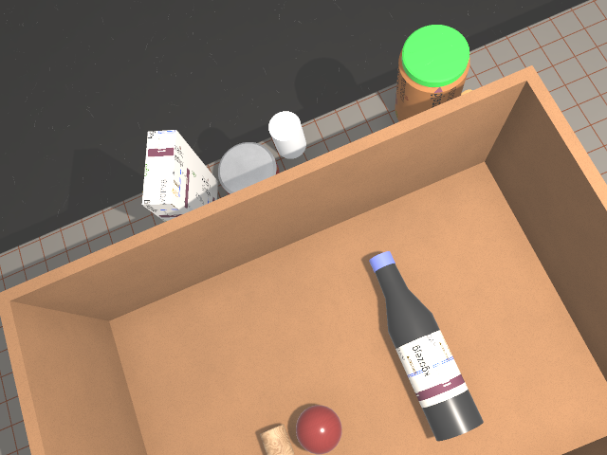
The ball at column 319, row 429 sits 63 centimetres from the camera.
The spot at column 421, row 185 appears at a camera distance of 74 centimetres.
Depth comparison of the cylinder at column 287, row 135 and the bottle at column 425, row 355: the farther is the cylinder.
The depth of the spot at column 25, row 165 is 155 centimetres.
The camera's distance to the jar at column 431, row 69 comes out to 64 centimetres.
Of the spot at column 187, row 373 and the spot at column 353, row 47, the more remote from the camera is the spot at column 353, row 47.
